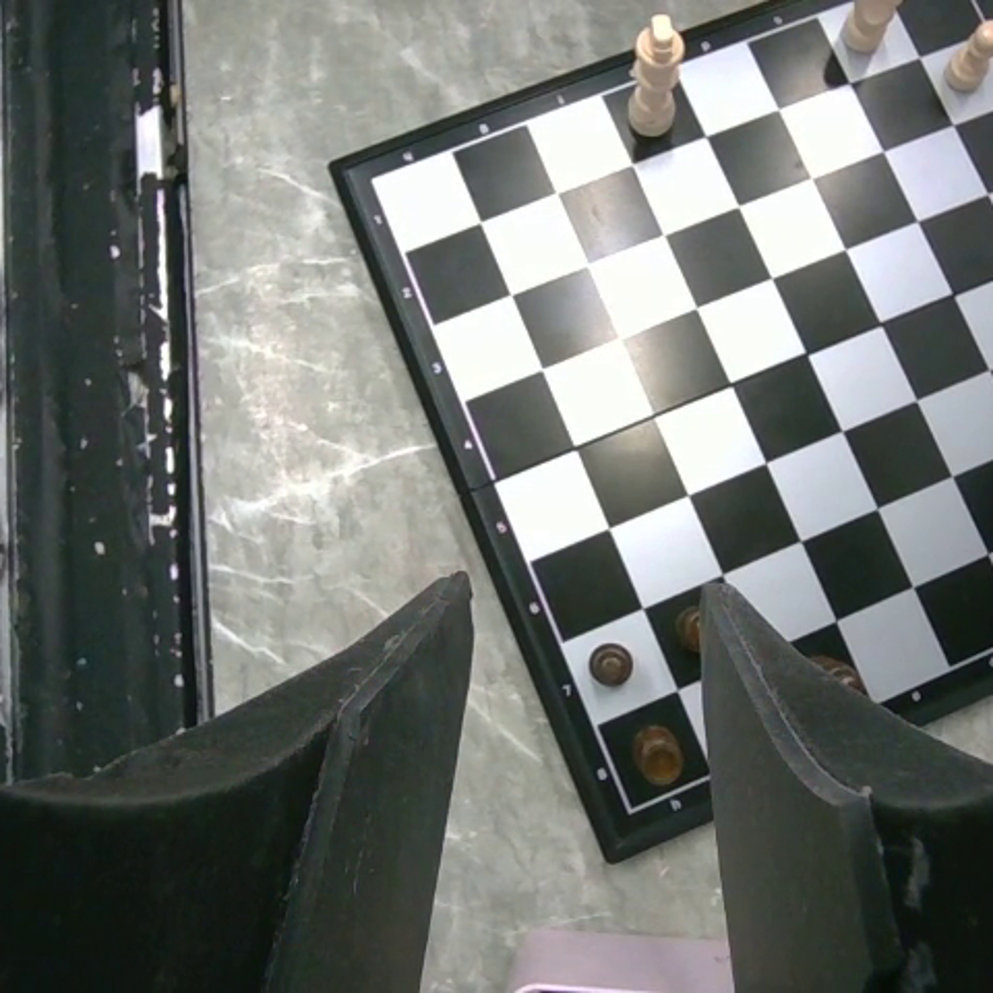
To reach the black rail @ (75, 373), the hand has to go left.
The forward offset of the black rail @ (75, 373) from the gripper's fingertips along the tool axis is 18 cm.
